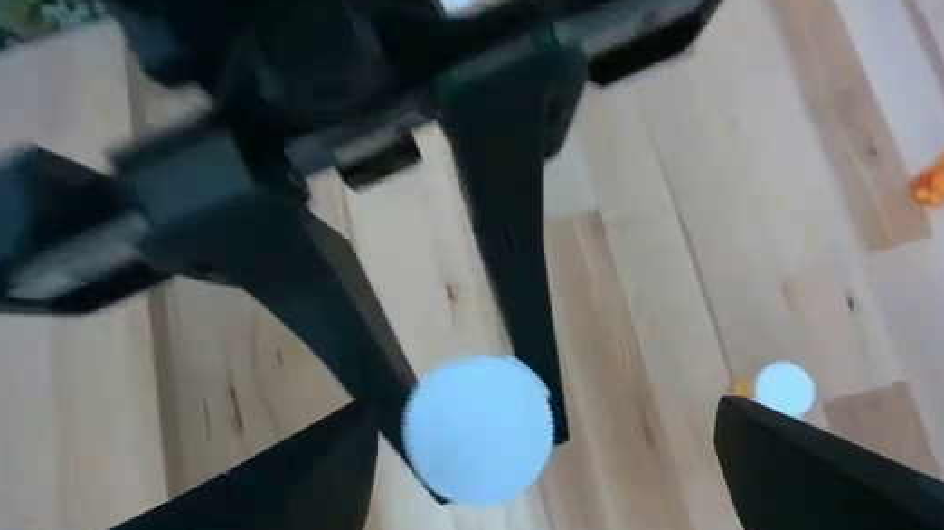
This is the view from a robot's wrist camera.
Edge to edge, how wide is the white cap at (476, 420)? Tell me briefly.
The breadth of the white cap at (476, 420) is about 2.6 centimetres.
